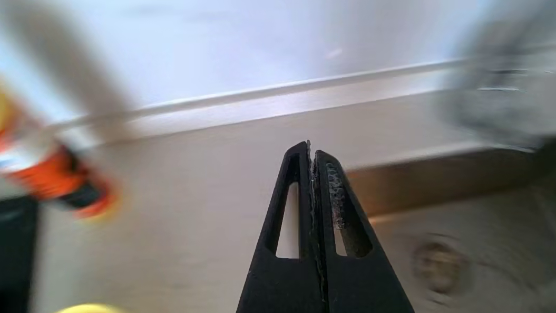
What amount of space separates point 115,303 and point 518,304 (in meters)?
0.593

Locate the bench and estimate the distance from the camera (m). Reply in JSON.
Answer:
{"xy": [191, 187], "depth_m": 0.436}

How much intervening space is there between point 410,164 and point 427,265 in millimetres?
219

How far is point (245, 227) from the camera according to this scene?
402 millimetres

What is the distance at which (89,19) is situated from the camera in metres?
0.316

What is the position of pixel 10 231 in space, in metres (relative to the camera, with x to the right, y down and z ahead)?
(-0.320, 0.090, 0.400)

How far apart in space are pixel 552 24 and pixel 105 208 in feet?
1.946

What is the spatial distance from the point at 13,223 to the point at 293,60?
15.29 inches

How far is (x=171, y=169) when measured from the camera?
1.479ft

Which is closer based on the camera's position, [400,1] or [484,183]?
[400,1]

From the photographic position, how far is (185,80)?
40.2 centimetres

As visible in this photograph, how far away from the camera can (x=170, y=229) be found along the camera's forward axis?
406mm

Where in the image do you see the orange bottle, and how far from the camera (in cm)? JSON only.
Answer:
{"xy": [50, 179], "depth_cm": 30.3}

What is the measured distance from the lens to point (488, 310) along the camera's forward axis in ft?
1.751

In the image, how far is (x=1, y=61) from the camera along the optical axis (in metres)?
0.335

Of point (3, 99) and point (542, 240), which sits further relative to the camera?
point (542, 240)

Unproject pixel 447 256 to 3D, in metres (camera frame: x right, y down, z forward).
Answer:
(0.292, 0.172, 0.580)

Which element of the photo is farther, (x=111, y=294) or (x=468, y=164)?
(x=468, y=164)

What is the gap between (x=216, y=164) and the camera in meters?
0.452
